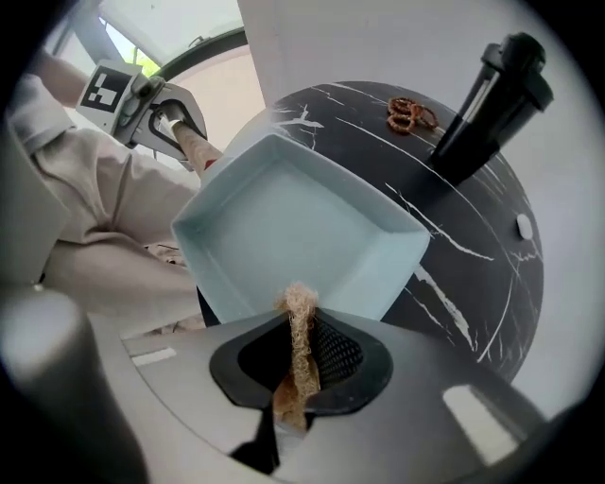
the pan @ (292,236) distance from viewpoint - 5.7 in
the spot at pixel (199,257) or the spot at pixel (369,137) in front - the spot at pixel (199,257)
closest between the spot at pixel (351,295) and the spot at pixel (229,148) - the spot at pixel (351,295)
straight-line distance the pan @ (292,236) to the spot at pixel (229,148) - 7.8 in
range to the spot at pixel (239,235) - 5.9 in
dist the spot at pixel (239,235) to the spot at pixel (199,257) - 1.9 in
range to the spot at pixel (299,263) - 5.4 in
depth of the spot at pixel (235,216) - 6.1 in
